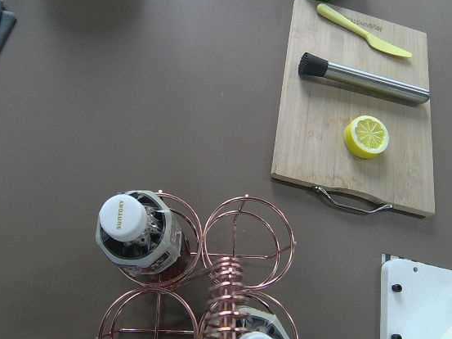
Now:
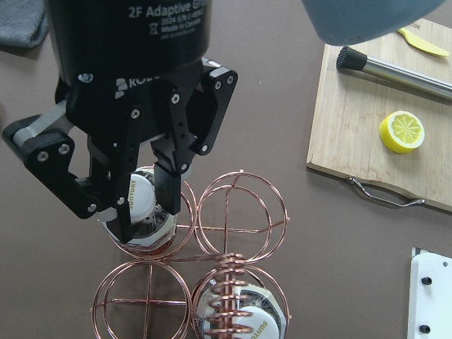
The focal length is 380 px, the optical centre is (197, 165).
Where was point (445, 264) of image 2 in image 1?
[415, 269]
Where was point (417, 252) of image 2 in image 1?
[387, 259]
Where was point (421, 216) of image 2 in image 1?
[389, 221]
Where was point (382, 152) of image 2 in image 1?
[348, 159]
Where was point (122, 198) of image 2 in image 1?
moved
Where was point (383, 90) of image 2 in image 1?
[347, 95]
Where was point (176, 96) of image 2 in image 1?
moved
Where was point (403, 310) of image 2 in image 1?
[374, 319]
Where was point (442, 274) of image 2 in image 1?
[412, 280]
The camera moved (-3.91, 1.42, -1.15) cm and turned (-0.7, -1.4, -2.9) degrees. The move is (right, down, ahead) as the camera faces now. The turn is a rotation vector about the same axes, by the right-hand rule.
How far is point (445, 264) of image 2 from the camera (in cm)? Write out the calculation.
Match in image 1: (415, 269)
Lens distortion: small
With the camera's turn undone = (415, 269) rotated by (0.7, 1.4, 2.9) degrees = (421, 277)
Disparity in x = 421 - 445 = -24 px
Pixels from centre = 421 - 197 = 224 px
Depth = (focal length × move right - pixels from centre × move ahead) / disparity = (380 × (-3.91) - 224 × (-1.15)) / (-24) = (-1485.8 - (-257.6)) / (-24) = -1228.2 / (-24) = 51.2 cm
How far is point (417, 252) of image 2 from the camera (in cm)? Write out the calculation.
Match in image 1: (387, 259)
Lens distortion: small
With the camera's turn undone = (387, 259) rotated by (0.7, 1.4, 2.9) degrees = (393, 265)
Disparity in x = 393 - 417 = -24 px
Pixels from centre = 393 - 197 = 196 px
Depth = (focal length × move right - pixels from centre × move ahead) / disparity = (380 × (-3.91) - 196 × (-1.15)) / (-24) = (-1485.8 - (-225.4)) / (-24) = -1260.4 / (-24) = 52.5 cm
